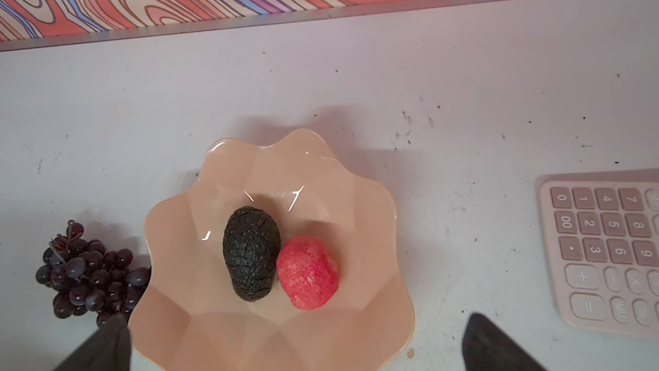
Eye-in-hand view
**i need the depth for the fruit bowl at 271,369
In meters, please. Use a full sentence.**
Along the camera's viewing axis, the fruit bowl at 271,369 is 0.319m out.

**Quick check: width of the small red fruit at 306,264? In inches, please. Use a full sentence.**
The small red fruit at 306,264 is roughly 2.0in across.

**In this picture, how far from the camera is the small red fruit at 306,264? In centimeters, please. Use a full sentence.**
The z-distance from the camera to the small red fruit at 306,264 is 31.5cm.

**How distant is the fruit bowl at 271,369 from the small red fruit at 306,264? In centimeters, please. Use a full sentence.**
The distance from the small red fruit at 306,264 to the fruit bowl at 271,369 is 9.5cm.

